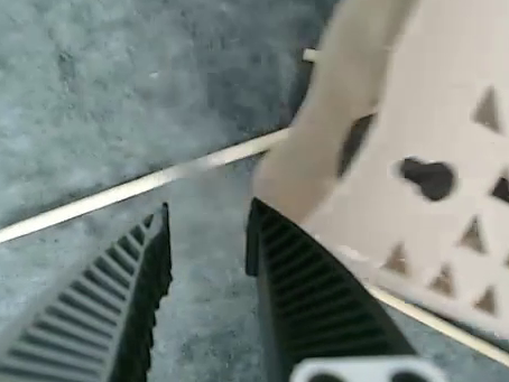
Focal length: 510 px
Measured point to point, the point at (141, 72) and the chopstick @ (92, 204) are 6.0 centimetres apart.
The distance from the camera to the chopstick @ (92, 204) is 20.6 centimetres.
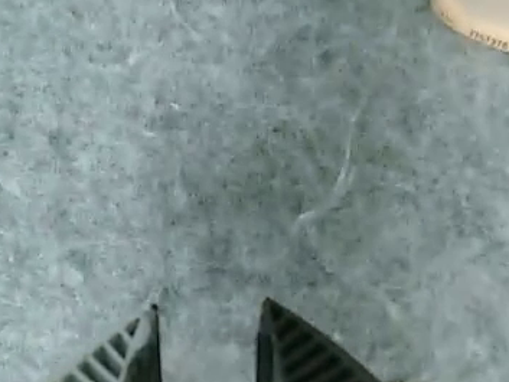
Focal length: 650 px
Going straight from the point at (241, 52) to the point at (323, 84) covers 2.2 centimetres.
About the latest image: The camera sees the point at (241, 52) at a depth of 16.3 centimetres.
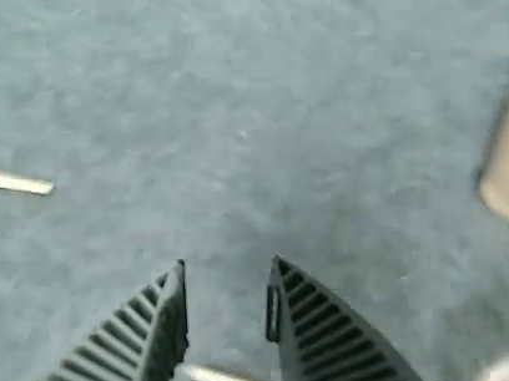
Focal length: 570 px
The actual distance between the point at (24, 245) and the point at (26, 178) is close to 2.9 centimetres.
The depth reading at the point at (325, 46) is 28.6 centimetres.
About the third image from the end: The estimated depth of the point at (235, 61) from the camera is 18.6 centimetres.
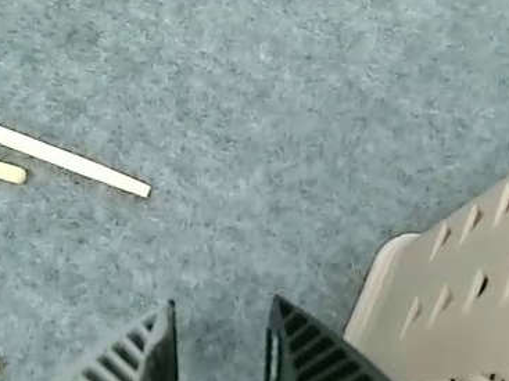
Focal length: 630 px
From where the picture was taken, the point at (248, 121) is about 21.1 centimetres away.
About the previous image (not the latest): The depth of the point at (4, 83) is 25.6 centimetres.
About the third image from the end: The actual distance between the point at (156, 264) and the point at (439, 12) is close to 9.2 centimetres.
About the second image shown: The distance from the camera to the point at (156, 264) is 16.0 centimetres.
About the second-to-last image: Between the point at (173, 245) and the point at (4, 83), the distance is 10.6 centimetres.
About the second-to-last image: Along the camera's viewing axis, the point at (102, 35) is 27.0 centimetres out.
